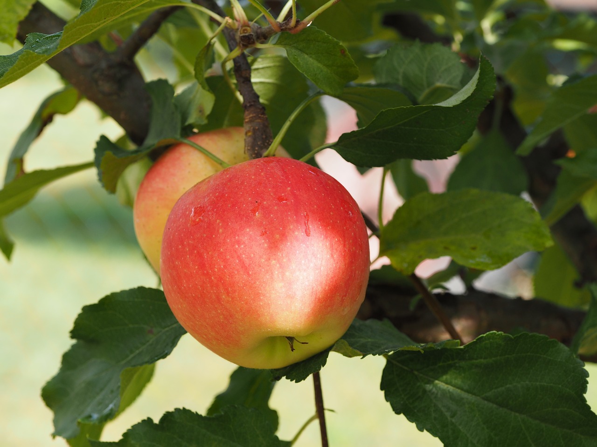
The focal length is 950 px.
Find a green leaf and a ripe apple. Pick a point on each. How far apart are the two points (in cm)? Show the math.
Green leaf: at (463, 230), depth ≈ 39.8 cm
Ripe apple: at (266, 262), depth ≈ 31.3 cm
Offset in the image plane ≈ 8.0 cm
Depth offset = 39.8 − 31.3 = 8.5 cm
Total distance = √(offset in the image plane² + depth offset²) = √(8.0² + 8.5²) = 11.7 cm
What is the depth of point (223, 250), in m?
0.32
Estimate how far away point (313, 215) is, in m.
0.32
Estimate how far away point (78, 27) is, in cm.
31.4
